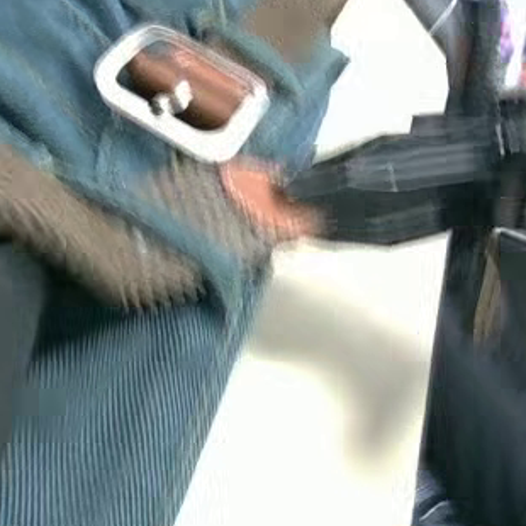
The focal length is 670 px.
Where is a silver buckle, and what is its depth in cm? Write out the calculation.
Location: (158, 116)
Endpoints: (108, 47), (251, 132)
Size in pixels = √((251 − 108)² + (132 − 47)²) = 166 px
Physical size ≈ 4.4 cm
Depth = focal length × physical size ÷ size in pixels = 670 × 4.4 ÷ 166 = 17.8 cm
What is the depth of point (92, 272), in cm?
10.6
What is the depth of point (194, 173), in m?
0.166
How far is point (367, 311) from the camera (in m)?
0.250
